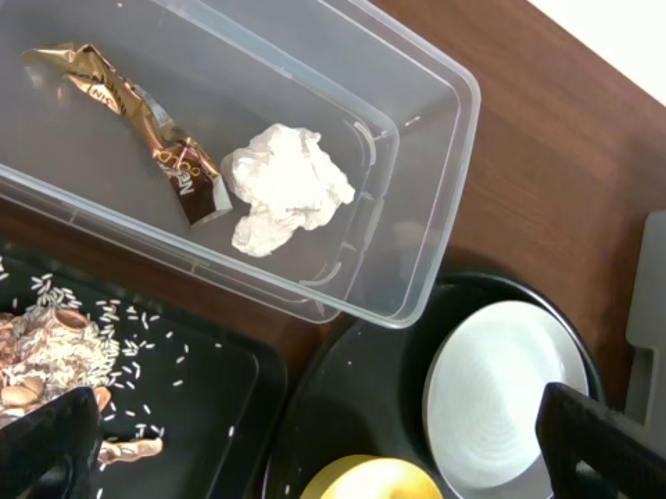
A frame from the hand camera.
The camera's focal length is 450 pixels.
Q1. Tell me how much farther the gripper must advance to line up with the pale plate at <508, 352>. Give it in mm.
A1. 270 millimetres.

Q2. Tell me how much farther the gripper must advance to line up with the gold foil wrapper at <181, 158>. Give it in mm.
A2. 224 millimetres.

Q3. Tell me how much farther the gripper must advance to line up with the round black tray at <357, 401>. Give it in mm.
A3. 205 millimetres.

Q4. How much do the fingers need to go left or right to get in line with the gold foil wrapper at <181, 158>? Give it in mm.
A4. Left: 94 millimetres.

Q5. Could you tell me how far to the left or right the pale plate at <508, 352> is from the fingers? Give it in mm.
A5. Right: 176 millimetres.

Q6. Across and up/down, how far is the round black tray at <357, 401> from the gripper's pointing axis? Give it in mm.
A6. Right: 28 millimetres, down: 200 millimetres.

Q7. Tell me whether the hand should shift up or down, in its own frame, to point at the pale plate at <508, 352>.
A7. Down.

